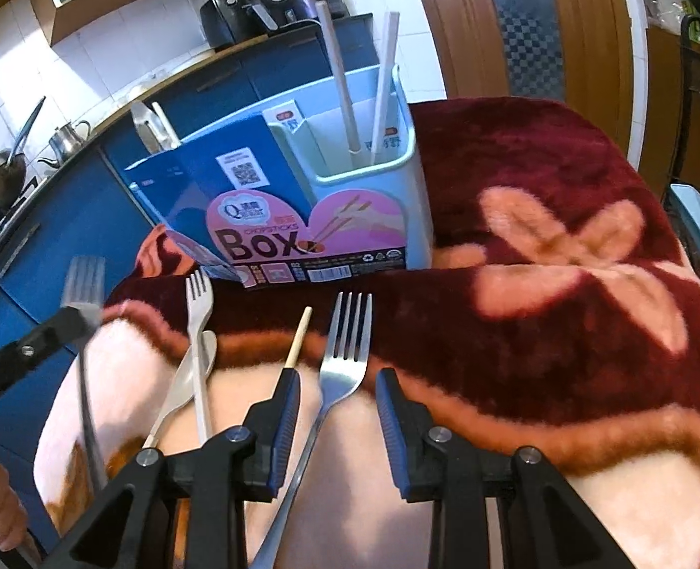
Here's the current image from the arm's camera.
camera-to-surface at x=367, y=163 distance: 18.2 centimeters.
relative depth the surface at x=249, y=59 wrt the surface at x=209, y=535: 65.5 centimeters.
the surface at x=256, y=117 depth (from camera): 11.2 centimeters.
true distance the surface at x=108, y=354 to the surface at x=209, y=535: 28.0 centimeters.
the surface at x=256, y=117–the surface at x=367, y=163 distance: 8.6 centimeters.
